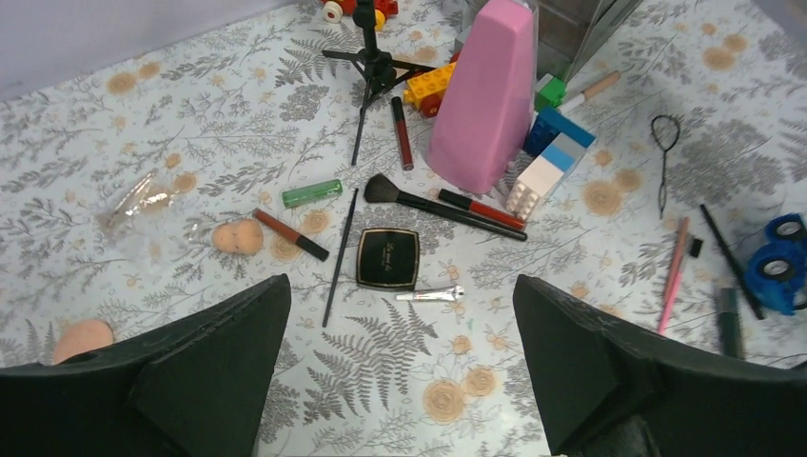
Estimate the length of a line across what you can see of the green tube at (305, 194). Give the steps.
Actual size ~ 6.8 cm
Edges: (283, 200), (341, 186)
Size in the image = sqrt((341 - 283)**2 + (200 - 186)**2) = 60 px
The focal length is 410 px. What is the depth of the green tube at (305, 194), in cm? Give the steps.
Depth = focal length * actual size / size in the image = 410 * 6.8 / 60 = 46.5 cm
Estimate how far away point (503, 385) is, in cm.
40.3
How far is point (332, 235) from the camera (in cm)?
46.8
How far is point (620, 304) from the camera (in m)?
0.428
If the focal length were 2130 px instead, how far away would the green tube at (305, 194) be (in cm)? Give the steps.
Depth = focal length * actual size / size in the image = 2130 * 6.8 / 60 = 241.4 cm
